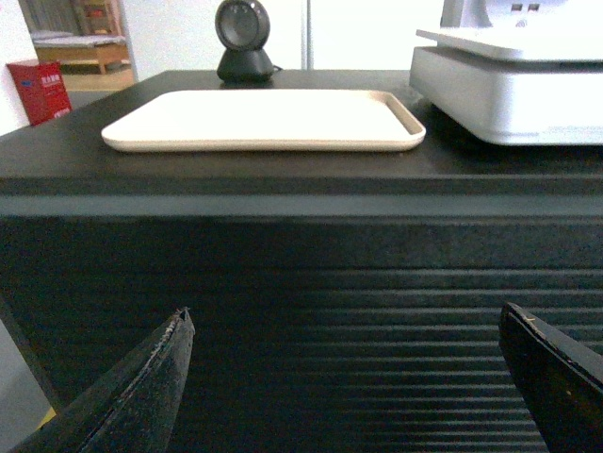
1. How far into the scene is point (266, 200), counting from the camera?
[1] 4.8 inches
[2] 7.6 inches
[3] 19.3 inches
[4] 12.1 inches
[4]
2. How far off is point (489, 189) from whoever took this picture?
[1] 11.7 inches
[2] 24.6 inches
[1]
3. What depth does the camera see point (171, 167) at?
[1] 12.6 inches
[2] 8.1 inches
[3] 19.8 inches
[1]
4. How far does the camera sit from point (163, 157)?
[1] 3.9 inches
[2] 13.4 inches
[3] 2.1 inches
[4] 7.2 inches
[2]
